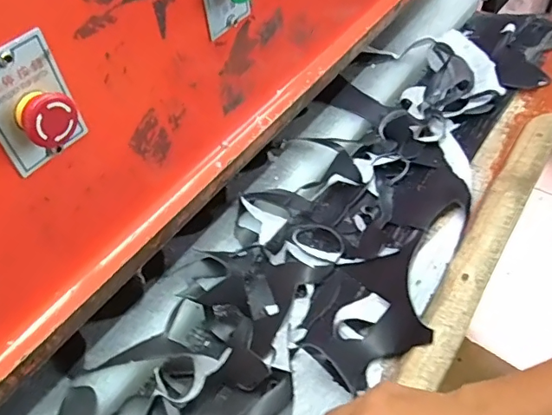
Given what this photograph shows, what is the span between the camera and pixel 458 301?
0.457 metres

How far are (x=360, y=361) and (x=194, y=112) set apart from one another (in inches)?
11.25

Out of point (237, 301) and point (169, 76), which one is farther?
point (237, 301)

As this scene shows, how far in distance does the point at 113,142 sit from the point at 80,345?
20.0 cm

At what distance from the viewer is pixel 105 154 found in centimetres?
40.8

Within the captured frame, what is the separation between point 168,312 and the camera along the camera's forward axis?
48.4 cm

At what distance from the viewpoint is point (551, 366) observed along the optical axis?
350 millimetres

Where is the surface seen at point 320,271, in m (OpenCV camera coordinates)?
(0.047, 0.068, 0.530)

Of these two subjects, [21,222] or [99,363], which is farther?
[99,363]

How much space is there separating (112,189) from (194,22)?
167 millimetres

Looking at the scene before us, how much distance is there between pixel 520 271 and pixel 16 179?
168.1 cm

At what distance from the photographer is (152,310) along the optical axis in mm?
489

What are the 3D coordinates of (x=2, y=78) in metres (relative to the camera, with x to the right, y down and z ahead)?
(-0.176, -0.083, 0.307)

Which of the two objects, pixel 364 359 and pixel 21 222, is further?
pixel 364 359

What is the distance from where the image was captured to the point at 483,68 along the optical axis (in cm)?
72.1

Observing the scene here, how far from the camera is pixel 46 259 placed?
40.5cm

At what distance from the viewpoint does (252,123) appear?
566mm

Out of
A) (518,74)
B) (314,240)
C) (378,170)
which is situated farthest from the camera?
(518,74)

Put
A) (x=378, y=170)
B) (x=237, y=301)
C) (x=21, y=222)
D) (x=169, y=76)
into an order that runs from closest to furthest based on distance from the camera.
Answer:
(x=21, y=222), (x=169, y=76), (x=237, y=301), (x=378, y=170)

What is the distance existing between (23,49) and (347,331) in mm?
360

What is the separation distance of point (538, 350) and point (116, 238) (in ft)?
4.588

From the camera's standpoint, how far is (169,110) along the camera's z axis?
1.486 ft

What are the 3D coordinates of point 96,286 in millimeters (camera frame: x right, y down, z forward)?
(-161, 70, 438)
